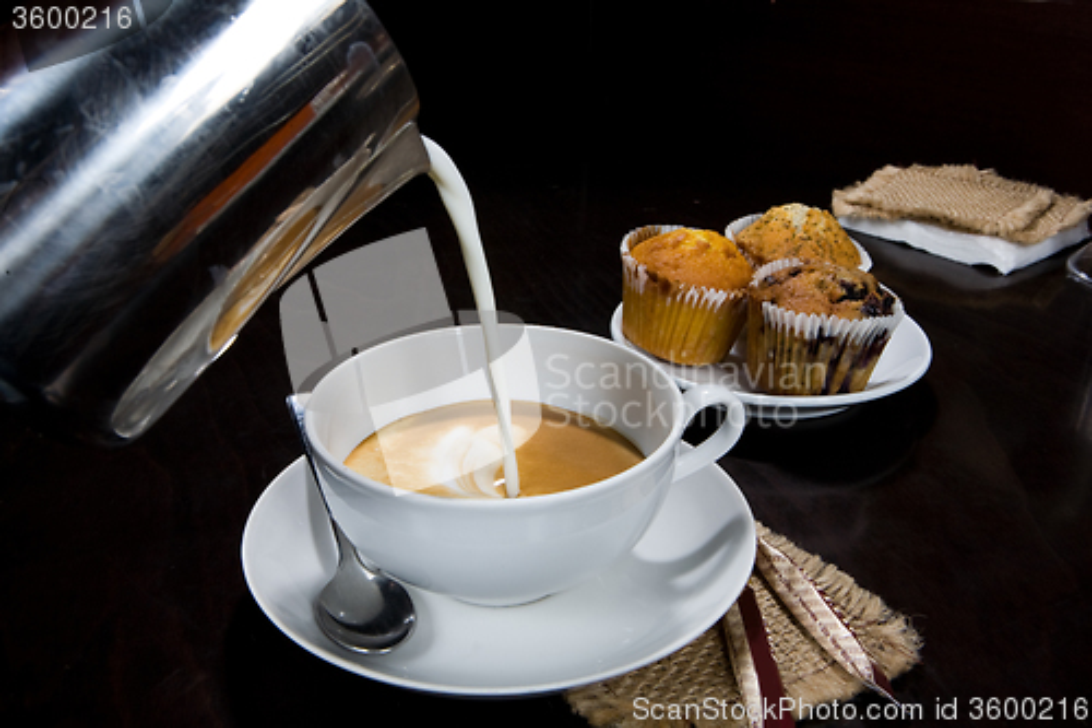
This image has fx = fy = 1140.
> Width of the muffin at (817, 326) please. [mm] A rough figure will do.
about 73 mm
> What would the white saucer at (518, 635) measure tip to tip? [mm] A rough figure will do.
about 148 mm
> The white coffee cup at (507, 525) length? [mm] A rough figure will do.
about 124 mm
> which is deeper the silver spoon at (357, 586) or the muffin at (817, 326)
the muffin
